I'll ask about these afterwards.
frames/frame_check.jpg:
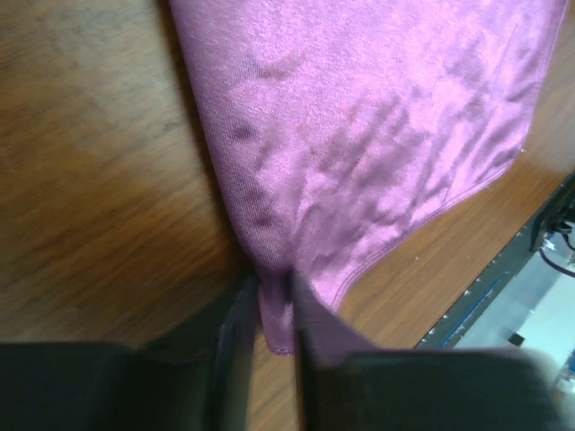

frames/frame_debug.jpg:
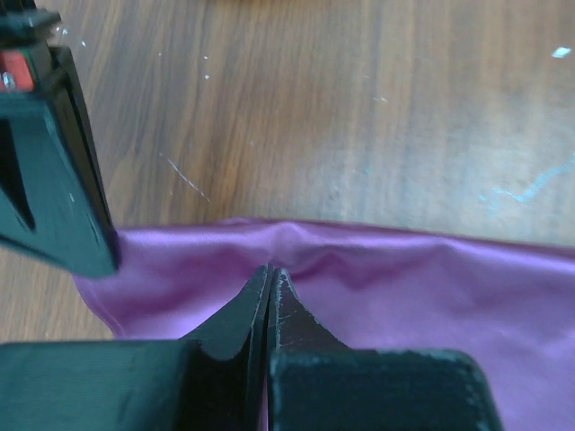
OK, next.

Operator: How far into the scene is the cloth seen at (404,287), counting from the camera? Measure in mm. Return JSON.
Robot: {"result_mm": 163}
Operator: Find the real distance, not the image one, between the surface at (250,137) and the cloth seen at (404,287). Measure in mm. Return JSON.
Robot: {"result_mm": 111}
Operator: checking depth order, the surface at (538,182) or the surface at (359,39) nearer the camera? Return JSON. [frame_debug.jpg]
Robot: {"result": "surface at (538,182)"}
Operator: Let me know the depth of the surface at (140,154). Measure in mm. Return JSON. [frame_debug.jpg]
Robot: {"result_mm": 211}
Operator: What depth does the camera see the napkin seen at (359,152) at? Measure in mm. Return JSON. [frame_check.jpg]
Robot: {"result_mm": 157}
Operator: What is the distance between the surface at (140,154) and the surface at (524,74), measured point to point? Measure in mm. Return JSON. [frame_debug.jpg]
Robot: {"result_mm": 206}
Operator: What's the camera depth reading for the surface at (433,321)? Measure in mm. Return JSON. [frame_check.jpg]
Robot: {"result_mm": 376}
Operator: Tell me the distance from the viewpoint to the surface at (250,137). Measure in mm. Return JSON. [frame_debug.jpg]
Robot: {"result_mm": 192}
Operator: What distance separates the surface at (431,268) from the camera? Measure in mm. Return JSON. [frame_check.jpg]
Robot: {"result_mm": 297}
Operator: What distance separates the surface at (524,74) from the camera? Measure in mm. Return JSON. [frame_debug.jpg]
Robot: {"result_mm": 157}
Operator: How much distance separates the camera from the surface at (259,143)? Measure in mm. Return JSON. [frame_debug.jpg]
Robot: {"result_mm": 190}
